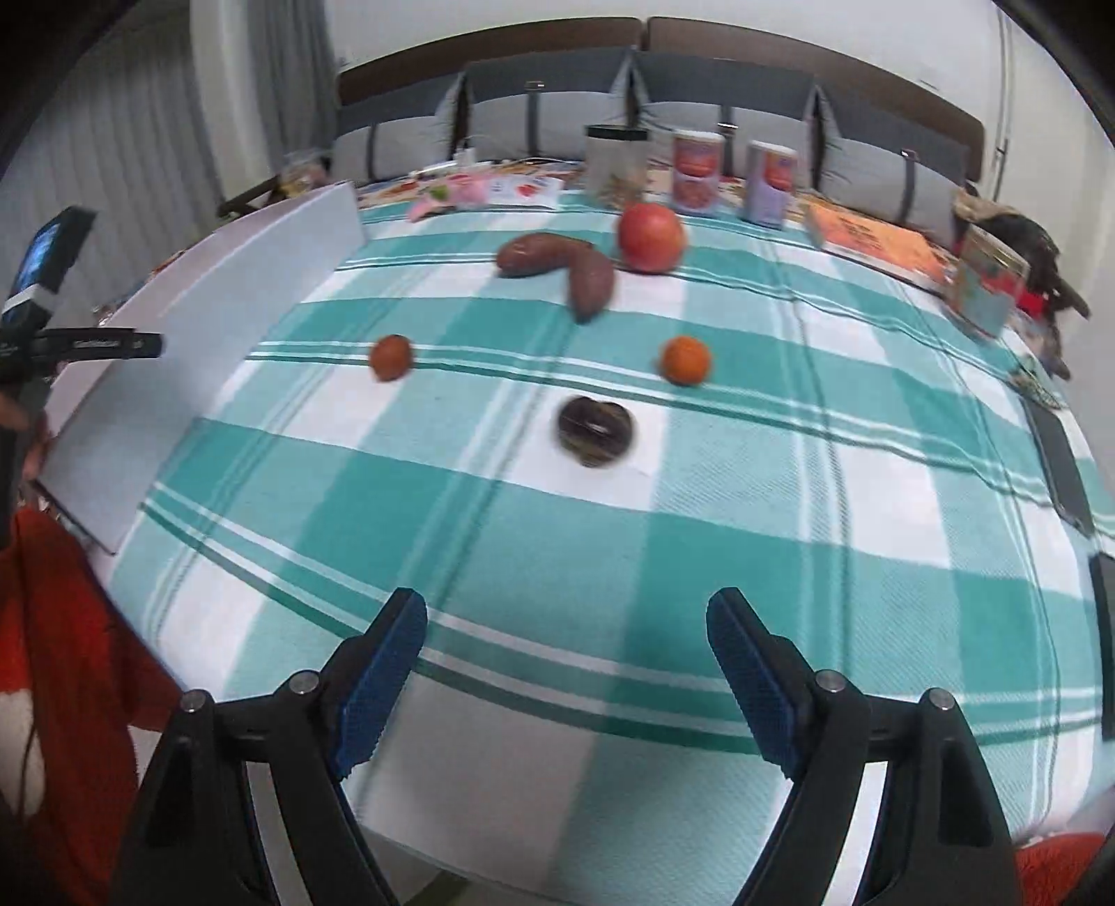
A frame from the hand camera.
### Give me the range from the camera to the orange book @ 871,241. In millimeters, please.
400

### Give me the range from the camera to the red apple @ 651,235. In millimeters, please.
313

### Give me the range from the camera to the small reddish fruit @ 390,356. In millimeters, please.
258

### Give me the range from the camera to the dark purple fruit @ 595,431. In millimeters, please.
198

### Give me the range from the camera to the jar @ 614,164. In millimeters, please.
442

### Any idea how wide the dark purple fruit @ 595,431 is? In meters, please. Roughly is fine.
0.04

